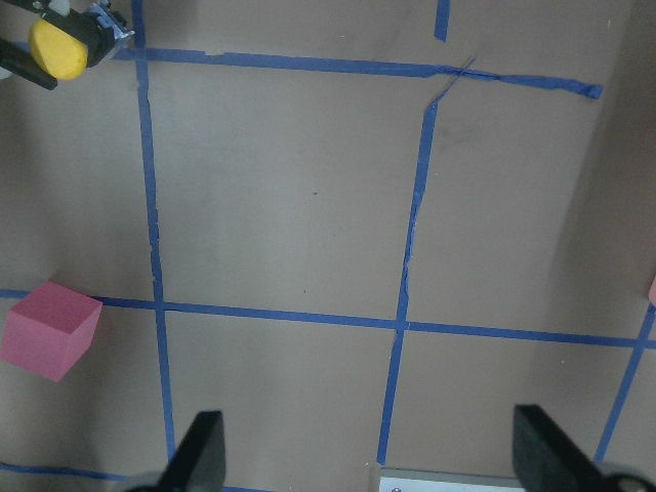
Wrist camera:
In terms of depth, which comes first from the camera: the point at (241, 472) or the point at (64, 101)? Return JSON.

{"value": "point at (64, 101)"}

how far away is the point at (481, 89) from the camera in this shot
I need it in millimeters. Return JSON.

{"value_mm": 387}

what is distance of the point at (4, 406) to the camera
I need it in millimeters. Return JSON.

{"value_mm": 543}

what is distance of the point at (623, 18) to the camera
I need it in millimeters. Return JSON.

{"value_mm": 362}

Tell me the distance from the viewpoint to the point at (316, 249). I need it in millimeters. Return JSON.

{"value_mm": 448}

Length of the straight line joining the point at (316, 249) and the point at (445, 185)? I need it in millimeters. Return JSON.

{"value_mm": 131}

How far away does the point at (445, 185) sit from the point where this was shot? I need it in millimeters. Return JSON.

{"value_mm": 418}

